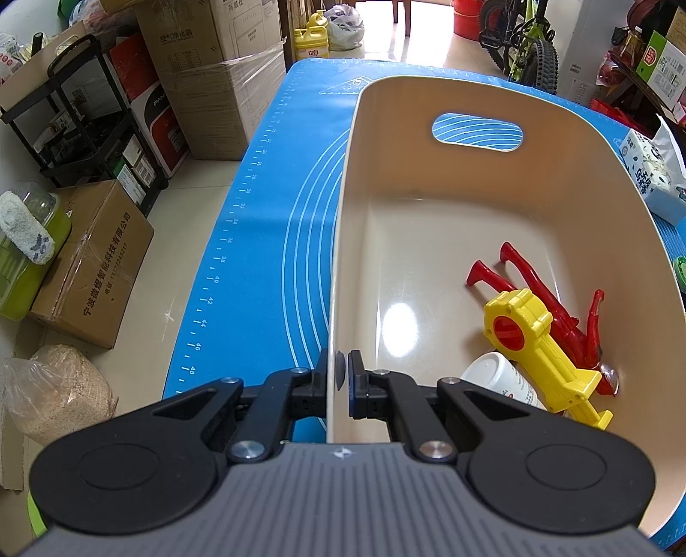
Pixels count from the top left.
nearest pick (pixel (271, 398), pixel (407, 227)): pixel (271, 398)
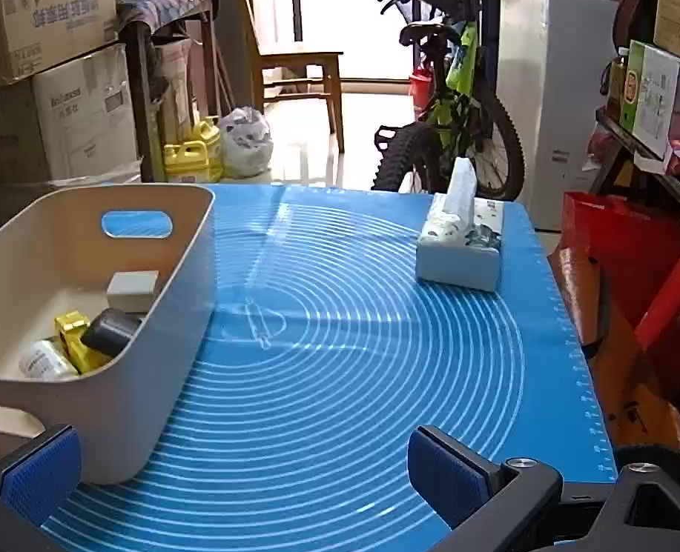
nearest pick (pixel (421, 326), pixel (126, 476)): pixel (126, 476)
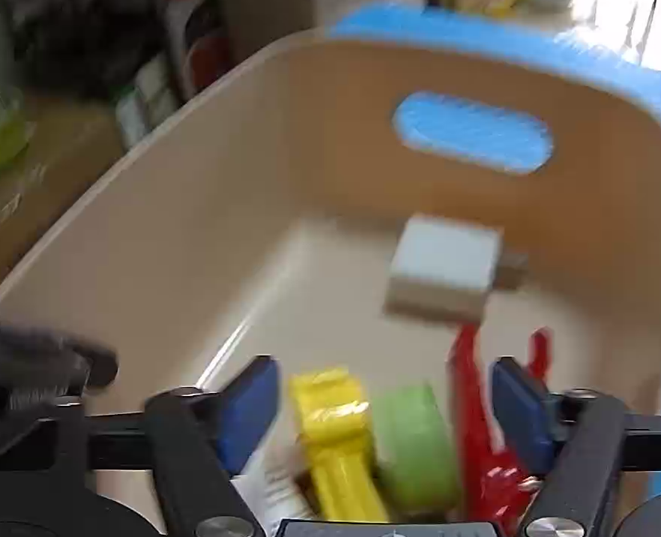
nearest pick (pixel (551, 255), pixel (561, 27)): pixel (551, 255)
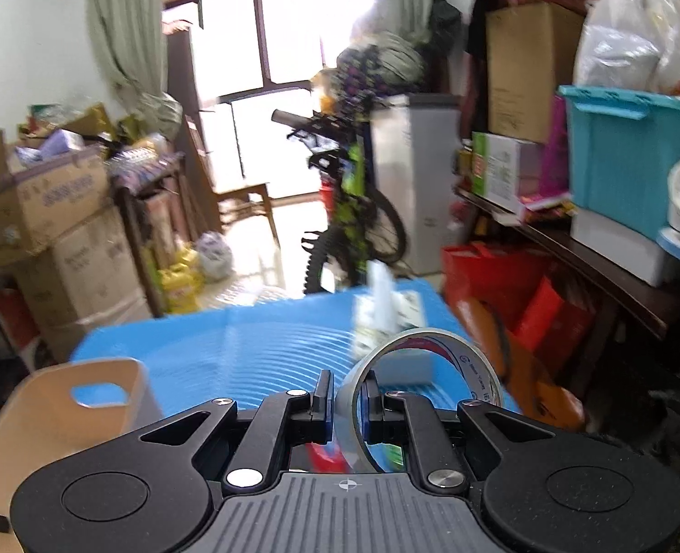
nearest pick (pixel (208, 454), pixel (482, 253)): pixel (208, 454)
